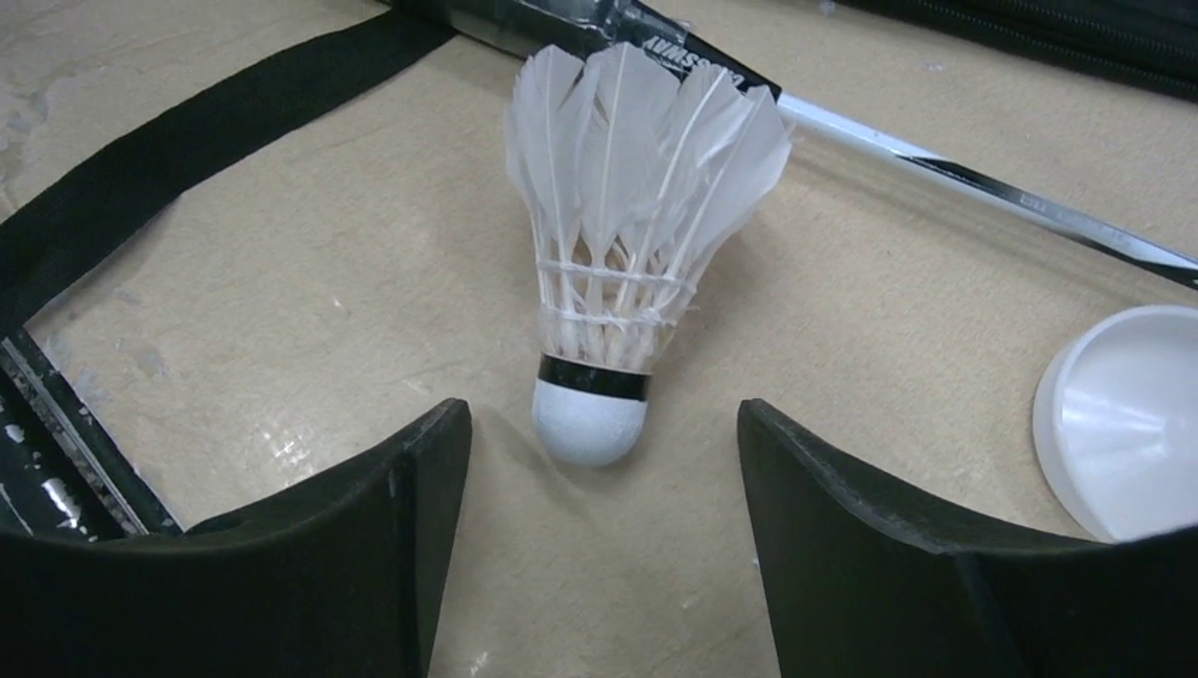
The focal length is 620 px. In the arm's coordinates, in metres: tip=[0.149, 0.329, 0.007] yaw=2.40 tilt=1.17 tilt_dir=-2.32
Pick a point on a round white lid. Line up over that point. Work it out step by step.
Round white lid: pixel (1123, 424)
Where the gripper would land: (603, 411)
Gap right in the image ≈ 0.131 m
Gap up in the image ≈ -0.004 m
Image right, in the arm's axes = (cos(yaw), sin(yaw)) = (cos(2.40), sin(2.40)) = (-0.737, 0.675)
Image up, in the arm's axes = (-sin(yaw), cos(yaw)) = (-0.675, -0.737)
Move = gap right * image right + gap up * image up = 0.131 * (-0.737, 0.675) + (-0.004) * (-0.675, -0.737) = (-0.094, 0.091) m
Target = tip + move = (0.149, 0.329) + (-0.094, 0.091) = (0.055, 0.420) m
Length of the move = sqrt((-0.094)^2 + 0.091^2) = 0.131 m
Lined up before moving (within 0.02 m)? 0.131 >= 0.02, so no
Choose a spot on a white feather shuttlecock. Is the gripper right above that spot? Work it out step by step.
White feather shuttlecock: pixel (622, 240)
Where the gripper would land: (603, 411)
Gap right in the image ≈ 0.003 m
Gap up in the image ≈ 0.027 m
Image right, in the arm's axes = (cos(yaw), sin(yaw)) = (cos(2.40), sin(2.40)) = (-0.737, 0.675)
Image up, in the arm's axes = (-sin(yaw), cos(yaw)) = (-0.675, -0.737)
Move = gap right * image right + gap up * image up = 0.003 * (-0.737, 0.675) + 0.027 * (-0.675, -0.737) = (-0.020, -0.018) m
Target = tip + move = (0.149, 0.329) + (-0.020, -0.018) = (0.129, 0.311) m
Length of the move = sqrt((-0.020)^2 + (-0.018)^2) = 0.027 m
Lined up (within 0.02 m)? 0.027 >= 0.02, so no
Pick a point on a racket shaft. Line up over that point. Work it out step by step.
Racket shaft: pixel (904, 149)
Where the gripper would land: (603, 411)
Gap right in the image ≈ 0.078 m
Gap up in the image ≈ 0.066 m
Image right, in the arm's axes = (cos(yaw), sin(yaw)) = (cos(2.40), sin(2.40)) = (-0.737, 0.675)
Image up, in the arm's axes = (-sin(yaw), cos(yaw)) = (-0.675, -0.737)
Move = gap right * image right + gap up * image up = 0.078 * (-0.737, 0.675) + 0.066 * (-0.675, -0.737) = (-0.102, 0.004) m
Target = tip + move = (0.149, 0.329) + (-0.102, 0.004) = (0.047, 0.333) m
Length of the move = sqrt((-0.102)^2 + 0.004^2) = 0.102 m
Lined up before moving (within 0.02 m)? 0.102 >= 0.02, so no
